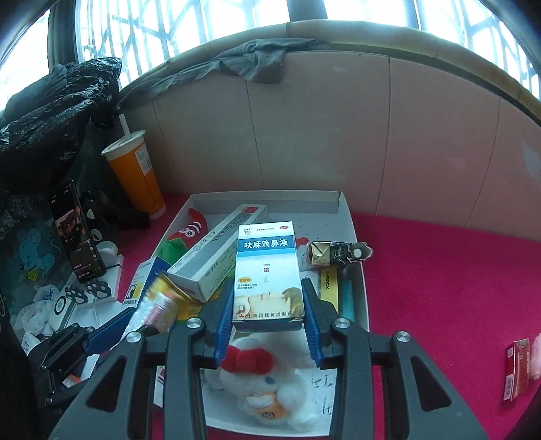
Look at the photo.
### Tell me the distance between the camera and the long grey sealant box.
203 millimetres.

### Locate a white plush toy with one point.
(271, 389)

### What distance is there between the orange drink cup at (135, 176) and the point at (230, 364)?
333 millimetres.

